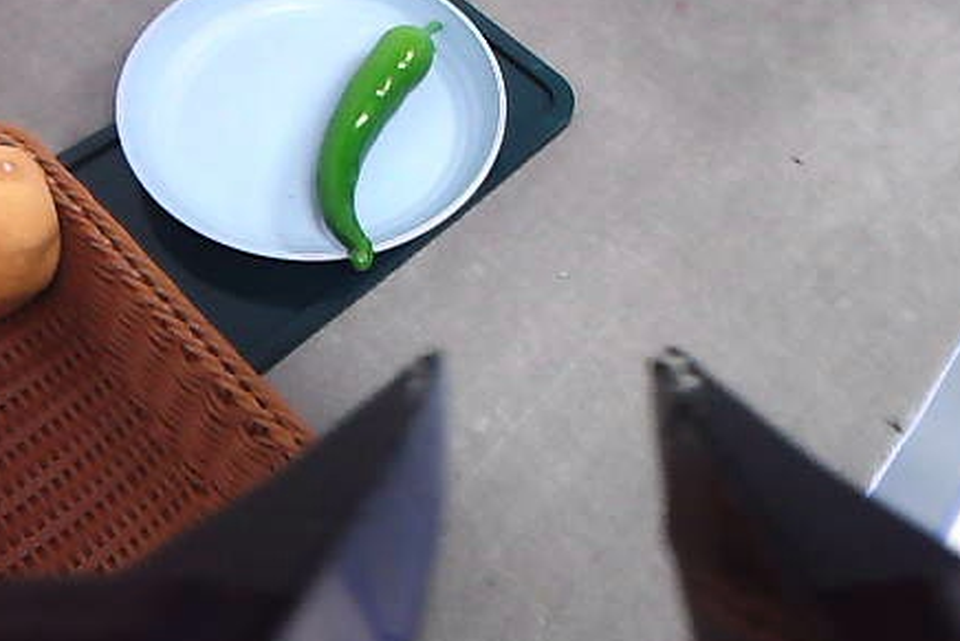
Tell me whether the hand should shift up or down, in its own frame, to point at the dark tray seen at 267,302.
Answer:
The gripper should go down.
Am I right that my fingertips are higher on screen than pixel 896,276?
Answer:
No.
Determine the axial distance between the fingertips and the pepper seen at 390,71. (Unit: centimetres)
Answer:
About 41.8 cm, forward only.
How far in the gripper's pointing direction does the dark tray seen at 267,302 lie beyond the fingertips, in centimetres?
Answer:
About 32.1 cm, forward only.
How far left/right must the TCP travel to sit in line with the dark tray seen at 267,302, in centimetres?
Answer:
Close to 13.8 cm to the left.
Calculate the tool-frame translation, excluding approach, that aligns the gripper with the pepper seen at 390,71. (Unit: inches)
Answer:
Go 3.5 in to the left and 2.5 in down.
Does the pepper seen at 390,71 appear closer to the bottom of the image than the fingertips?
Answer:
No.
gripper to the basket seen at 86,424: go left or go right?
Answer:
Confirmed: left.
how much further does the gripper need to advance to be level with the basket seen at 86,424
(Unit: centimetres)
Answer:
Looks like 25.2 cm.
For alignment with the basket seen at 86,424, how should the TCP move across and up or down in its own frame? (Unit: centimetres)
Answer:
The alignment correction needed for the basket seen at 86,424 in the gripper frame is 19.9 cm to the left and 17.6 cm down.
